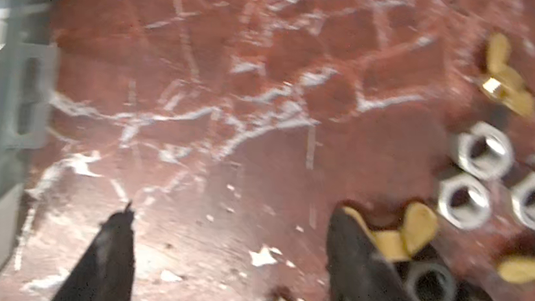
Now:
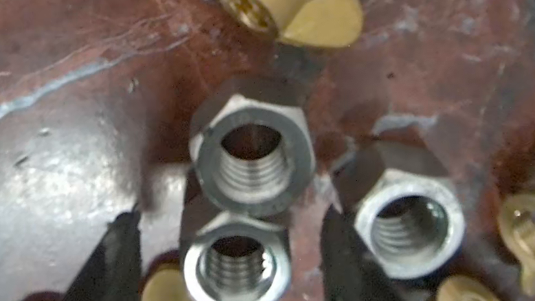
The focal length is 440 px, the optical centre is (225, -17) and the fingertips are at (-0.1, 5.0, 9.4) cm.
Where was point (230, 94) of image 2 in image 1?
[475, 123]
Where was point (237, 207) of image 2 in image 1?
[472, 175]
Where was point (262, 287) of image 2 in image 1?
[475, 215]
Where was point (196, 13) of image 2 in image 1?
[462, 86]
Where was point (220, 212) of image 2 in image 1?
[463, 174]
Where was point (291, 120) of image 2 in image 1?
[505, 141]
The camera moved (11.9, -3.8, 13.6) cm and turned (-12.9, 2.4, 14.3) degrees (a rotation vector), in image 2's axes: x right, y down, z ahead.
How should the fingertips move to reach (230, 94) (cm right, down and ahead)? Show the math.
In image 1: (475, 123)
Lens distortion: small
Corrected for the turn = (475, 123) rotated by (12.9, -2.4, -14.3) degrees = (458, -41)
Disparity in x = 458 - 230 = 228 px
Pixels from centre = 458 - 225 = 233 px
Depth = (focal length * move right - pixels from centre * move ahead) / disparity = (440 * 11.9 - 233 * 13.6) / 228 = (5236 - 3168.8) / 228 = 2067.2 / 228 = 9.1 cm
Right of the camera ~ 0.1 cm
Down from the camera ~ 2.1 cm
From the fingertips = (right, down, depth) - fingertips = (0.1, 2.1, 9.1) - (-0.1, 5.0, 9.4) = (0.2, -2.9, -0.3) cm
Between the fingers? no
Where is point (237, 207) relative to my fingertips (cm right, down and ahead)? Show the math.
In image 1: (472, 175)
Lens distortion: small
Corrected for the turn = (472, 175) rotated by (12.9, -2.4, -14.3) degrees = (461, 6)
Disparity in x = 461 - 237 = 224 px
Pixels from centre = 461 - 225 = 236 px
Depth = (focal length * move right - pixels from centre * move ahead) / disparity = (440 * 11.9 - 236 * 13.6) / 224 = (5236 - 3209.6) / 224 = 2026.4 / 224 = 9.0 cm
Right of the camera ~ 0.2 cm
Down from the camera ~ 4.3 cm
From the fingertips = (right, down, depth) - fingertips = (0.2, 4.3, 9.0) - (-0.1, 5.0, 9.4) = (0.3, -0.7, -0.4) cm
Between the fingers? yes
